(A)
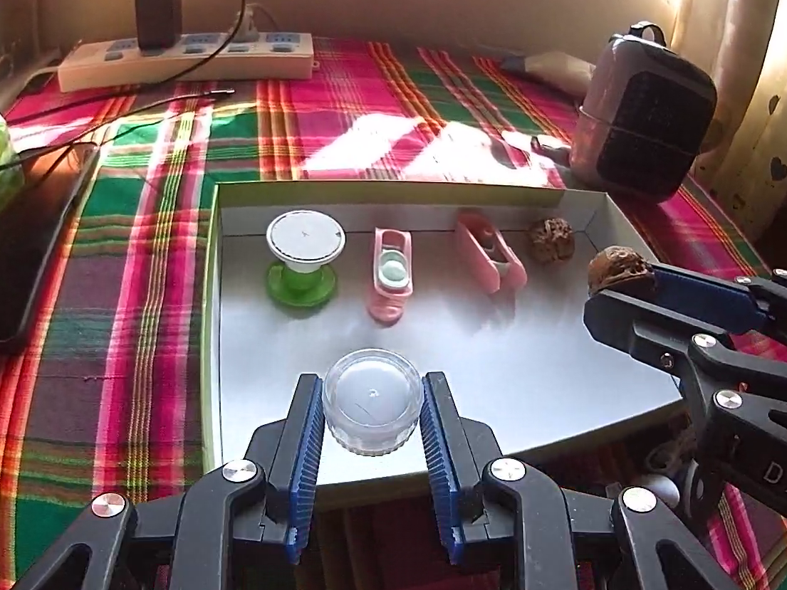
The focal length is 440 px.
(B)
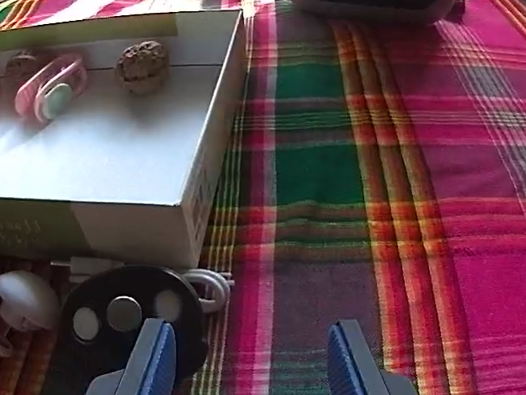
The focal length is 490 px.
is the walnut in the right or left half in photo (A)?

right

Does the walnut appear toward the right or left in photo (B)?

left

